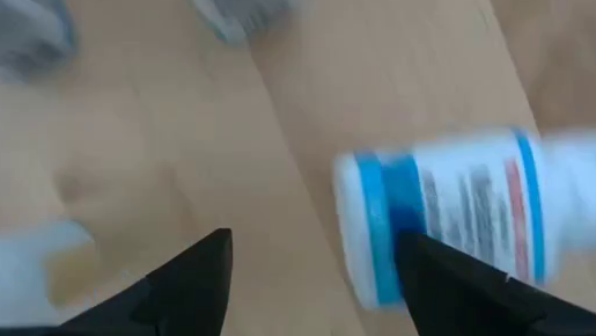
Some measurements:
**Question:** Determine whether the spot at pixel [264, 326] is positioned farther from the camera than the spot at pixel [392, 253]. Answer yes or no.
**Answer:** yes

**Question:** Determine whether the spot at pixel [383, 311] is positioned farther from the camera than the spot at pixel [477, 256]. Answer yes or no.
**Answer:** yes

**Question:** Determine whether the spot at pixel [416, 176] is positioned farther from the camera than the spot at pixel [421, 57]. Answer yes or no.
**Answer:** no

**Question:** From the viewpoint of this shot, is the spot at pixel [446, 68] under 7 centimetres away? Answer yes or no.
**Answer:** no

